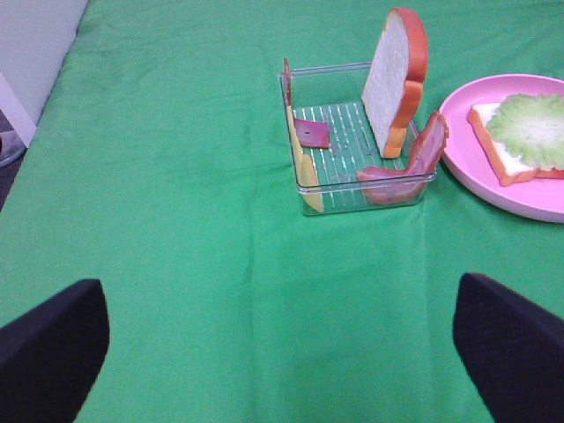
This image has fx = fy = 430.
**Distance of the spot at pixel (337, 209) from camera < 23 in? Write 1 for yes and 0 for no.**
1

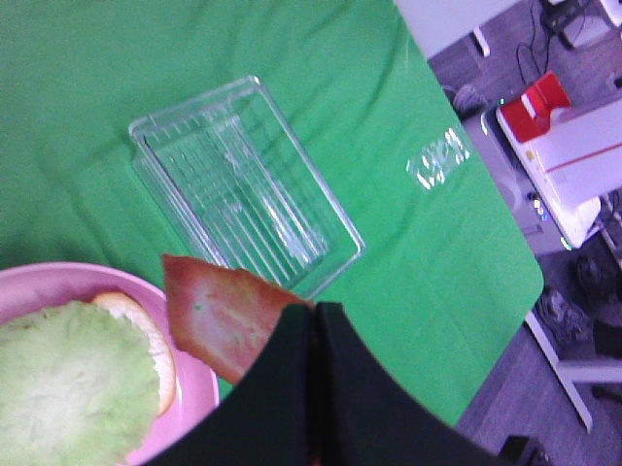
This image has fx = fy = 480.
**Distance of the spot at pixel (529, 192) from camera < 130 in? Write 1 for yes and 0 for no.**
1

